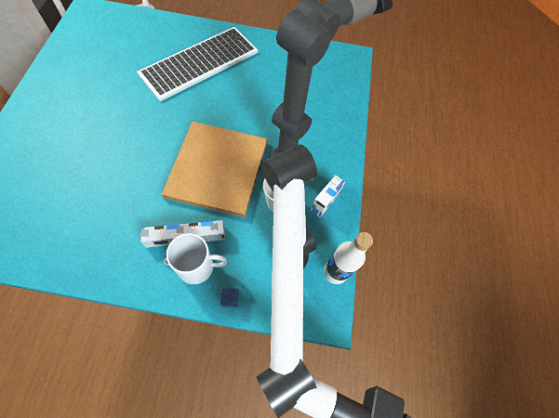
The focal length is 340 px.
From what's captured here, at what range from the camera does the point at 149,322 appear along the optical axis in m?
1.525

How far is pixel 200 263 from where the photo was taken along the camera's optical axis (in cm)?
79.8

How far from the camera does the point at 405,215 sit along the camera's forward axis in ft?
6.080

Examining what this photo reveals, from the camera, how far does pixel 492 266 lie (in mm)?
1769

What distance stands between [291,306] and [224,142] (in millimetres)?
565

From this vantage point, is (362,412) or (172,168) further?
(172,168)

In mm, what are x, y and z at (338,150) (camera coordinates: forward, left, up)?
(968, -166, 166)

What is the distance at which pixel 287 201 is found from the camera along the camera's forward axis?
52.1cm

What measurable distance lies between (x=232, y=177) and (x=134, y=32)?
0.644 m

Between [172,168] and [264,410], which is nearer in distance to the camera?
[172,168]

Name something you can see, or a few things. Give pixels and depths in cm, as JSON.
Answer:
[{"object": "box", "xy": [216, 169], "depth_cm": 88.7}, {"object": "cube", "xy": [229, 297], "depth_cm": 74.0}, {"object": "keyboard", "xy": [196, 63], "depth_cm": 104.4}]

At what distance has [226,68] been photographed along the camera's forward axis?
1.064 meters

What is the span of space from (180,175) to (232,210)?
0.167 m

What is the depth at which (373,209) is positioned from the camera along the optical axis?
185.5cm

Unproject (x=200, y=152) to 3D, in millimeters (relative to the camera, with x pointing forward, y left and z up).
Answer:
(905, 212, 151)

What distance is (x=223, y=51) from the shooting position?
1074 millimetres

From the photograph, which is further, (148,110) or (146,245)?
(148,110)

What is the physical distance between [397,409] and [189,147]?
74.6cm
